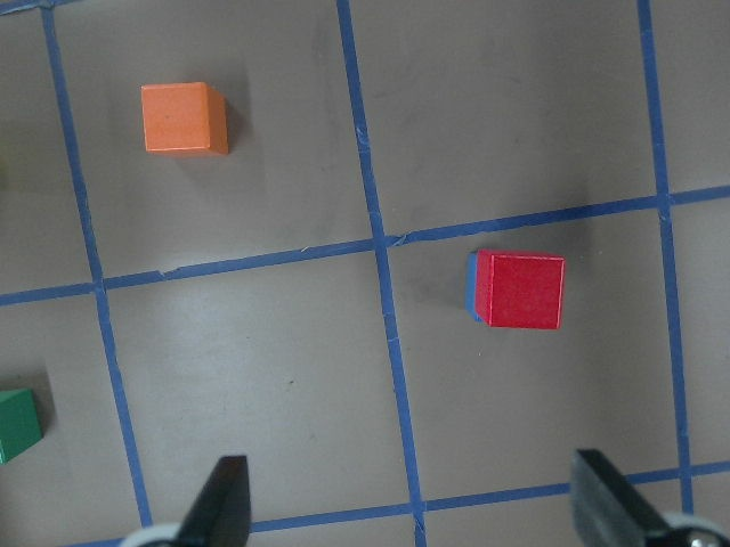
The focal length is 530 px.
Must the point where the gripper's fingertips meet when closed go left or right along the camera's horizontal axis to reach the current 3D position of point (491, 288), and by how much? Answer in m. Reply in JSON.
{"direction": "right", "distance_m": 0.073}

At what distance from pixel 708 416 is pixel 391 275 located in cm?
29.8

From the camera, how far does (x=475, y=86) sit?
0.426 meters

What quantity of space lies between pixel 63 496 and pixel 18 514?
0.048 meters

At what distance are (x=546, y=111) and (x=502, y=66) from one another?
1.98 inches

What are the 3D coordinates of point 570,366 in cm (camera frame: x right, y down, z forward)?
(17.3, 7.9, 45.1)

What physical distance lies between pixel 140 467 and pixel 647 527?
1.521 ft

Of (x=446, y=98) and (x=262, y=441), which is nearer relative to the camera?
(x=446, y=98)

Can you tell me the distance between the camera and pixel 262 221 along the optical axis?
0.444 metres

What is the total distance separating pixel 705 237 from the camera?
43.4cm

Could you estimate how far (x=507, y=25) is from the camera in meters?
0.420

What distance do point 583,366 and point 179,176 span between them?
1.232ft

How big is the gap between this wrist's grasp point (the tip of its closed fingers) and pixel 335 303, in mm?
294

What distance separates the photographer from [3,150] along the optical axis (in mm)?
444

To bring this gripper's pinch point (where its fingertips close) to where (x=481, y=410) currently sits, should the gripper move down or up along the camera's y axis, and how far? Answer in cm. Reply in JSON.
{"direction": "down", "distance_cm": 6.1}

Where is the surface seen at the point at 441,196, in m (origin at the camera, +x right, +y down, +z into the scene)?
(0.061, -0.064, 0.437)

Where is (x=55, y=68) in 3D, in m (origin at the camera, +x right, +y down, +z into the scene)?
(-0.257, -0.169, 0.435)

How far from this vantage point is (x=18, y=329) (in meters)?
0.462

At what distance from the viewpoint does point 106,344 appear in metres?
0.461

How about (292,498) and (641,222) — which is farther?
(292,498)

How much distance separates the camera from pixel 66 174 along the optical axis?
1.458ft

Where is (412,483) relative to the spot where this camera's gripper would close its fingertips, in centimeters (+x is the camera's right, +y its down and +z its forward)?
(2.8, 12.8, 30.7)

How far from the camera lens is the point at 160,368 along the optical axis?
462 millimetres

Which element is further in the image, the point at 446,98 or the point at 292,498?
the point at 292,498

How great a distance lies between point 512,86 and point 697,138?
0.155 metres
